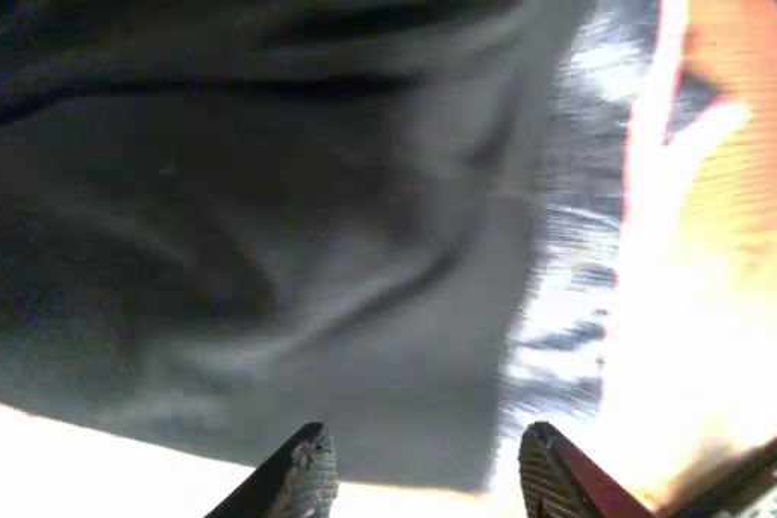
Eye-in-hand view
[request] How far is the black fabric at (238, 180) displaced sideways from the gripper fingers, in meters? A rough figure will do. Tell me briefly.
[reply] Around 0.05m left.
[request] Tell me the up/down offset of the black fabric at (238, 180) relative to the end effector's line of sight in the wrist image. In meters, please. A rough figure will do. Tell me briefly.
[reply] Go 0.03m up.
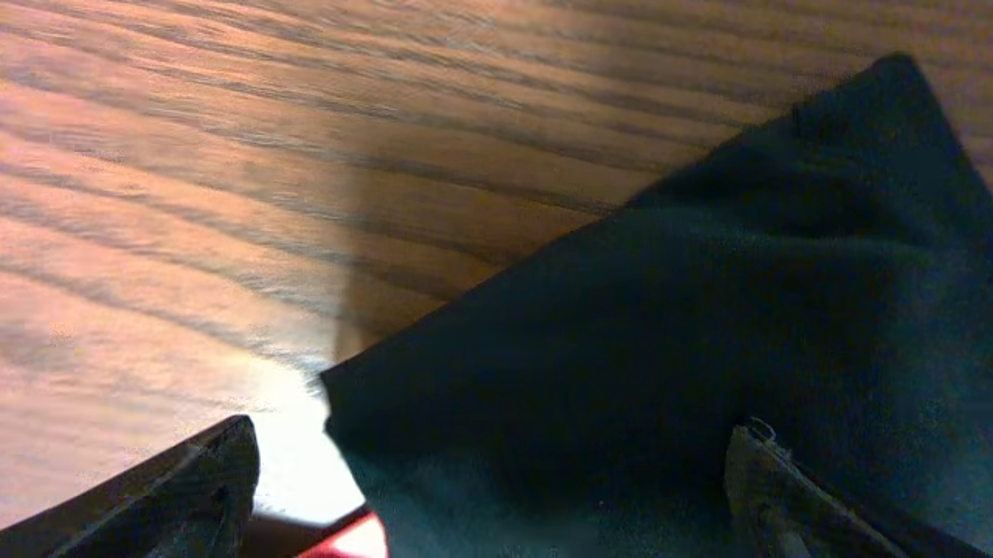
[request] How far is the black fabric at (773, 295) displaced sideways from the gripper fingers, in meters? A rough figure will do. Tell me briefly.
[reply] Around 0.07m right.
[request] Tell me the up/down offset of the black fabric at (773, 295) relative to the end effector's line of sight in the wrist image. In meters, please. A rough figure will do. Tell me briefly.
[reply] Go 0.02m up.
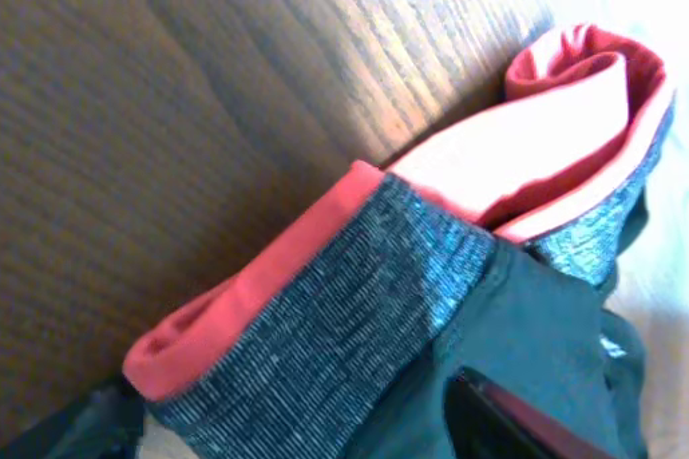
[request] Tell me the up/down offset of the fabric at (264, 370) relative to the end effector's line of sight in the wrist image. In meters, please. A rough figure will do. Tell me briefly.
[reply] Go 0.01m up.
